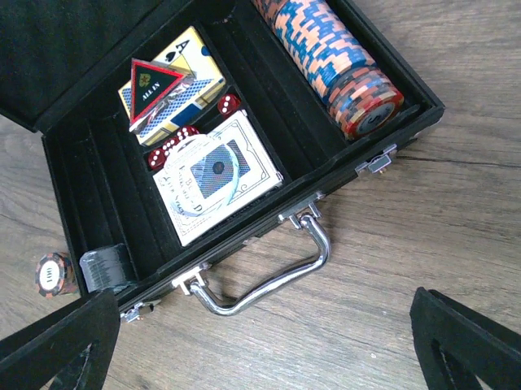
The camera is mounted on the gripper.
How far past the fingertips, in the pointing direction, is the lid at (54, 40)? I need it in mm. -> 220 millimetres ahead.
Give the horizontal offset in the image from the fingertips to the silver latch at (378, 164). I need it in mm. -> Roughly 68 millimetres right for the silver latch at (378, 164).
To point the jaws dead-on at the lid at (54, 40), how much should they move horizontally and vertically in the gripper's frame? I need it in mm. -> Approximately 176 millimetres left and 78 millimetres up.
The gripper needs to line up with the silver-backed card deck at (259, 176); what side-to-side move does that take? I need it in mm. -> About 3 millimetres left.
